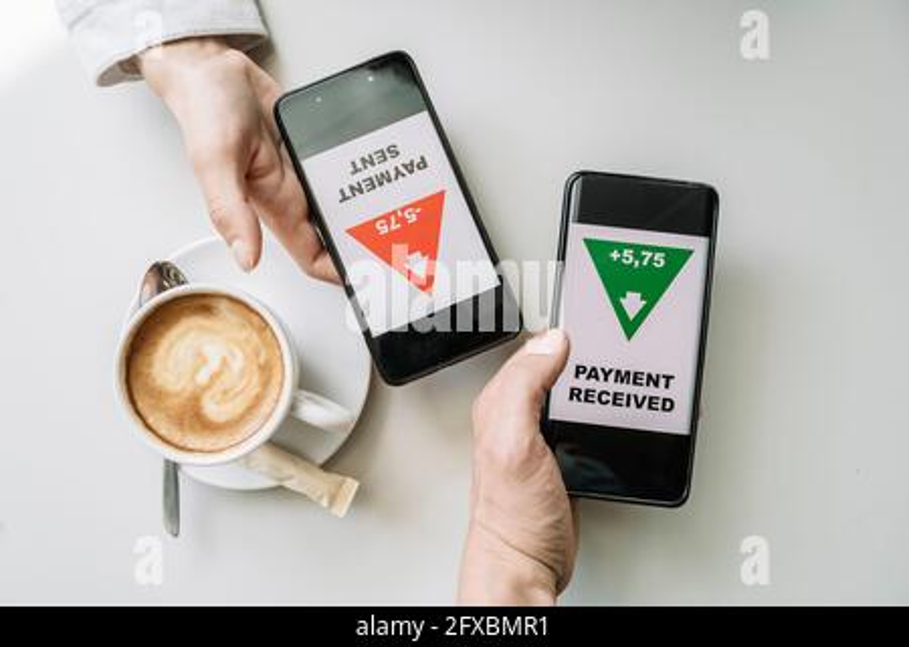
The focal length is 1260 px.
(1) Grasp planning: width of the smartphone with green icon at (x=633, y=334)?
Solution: 7.2 centimetres
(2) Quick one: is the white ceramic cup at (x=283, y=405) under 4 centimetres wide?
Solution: no
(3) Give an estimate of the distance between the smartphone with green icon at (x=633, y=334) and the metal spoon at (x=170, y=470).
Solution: 23.1 centimetres
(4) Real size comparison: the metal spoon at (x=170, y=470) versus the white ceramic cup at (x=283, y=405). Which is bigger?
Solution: the metal spoon
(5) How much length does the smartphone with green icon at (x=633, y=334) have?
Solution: 15.1 centimetres
